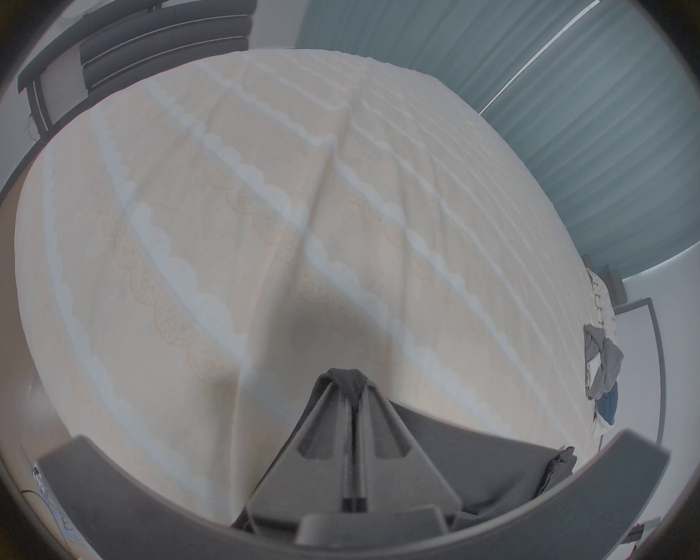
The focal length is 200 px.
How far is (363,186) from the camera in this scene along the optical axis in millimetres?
160

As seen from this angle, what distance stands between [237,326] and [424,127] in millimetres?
381

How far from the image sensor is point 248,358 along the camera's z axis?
0.293 feet

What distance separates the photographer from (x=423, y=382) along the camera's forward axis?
0.403ft

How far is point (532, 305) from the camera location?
22.1 cm

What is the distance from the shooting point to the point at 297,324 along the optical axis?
10.6 centimetres

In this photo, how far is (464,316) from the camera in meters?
0.157

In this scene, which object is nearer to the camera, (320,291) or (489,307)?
(320,291)

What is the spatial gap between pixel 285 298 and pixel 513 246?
12.78 inches

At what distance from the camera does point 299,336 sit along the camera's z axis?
104mm

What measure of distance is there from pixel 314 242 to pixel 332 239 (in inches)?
0.51

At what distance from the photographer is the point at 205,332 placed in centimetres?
8.5

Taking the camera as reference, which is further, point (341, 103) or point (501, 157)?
point (501, 157)

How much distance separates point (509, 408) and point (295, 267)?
24.7 cm

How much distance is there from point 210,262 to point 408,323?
13.1 cm

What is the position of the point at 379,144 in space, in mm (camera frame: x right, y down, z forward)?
(33, -153, 195)

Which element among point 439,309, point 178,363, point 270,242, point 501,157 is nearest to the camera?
point 178,363

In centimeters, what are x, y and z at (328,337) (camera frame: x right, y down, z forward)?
(-1.2, 3.3, 11.0)

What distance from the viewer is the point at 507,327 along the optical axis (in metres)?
0.180

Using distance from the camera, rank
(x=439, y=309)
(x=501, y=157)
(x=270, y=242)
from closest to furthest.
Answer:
(x=270, y=242) → (x=439, y=309) → (x=501, y=157)

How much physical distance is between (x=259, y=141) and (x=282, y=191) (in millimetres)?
62

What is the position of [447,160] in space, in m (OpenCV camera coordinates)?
(0.145, -0.179, 0.249)
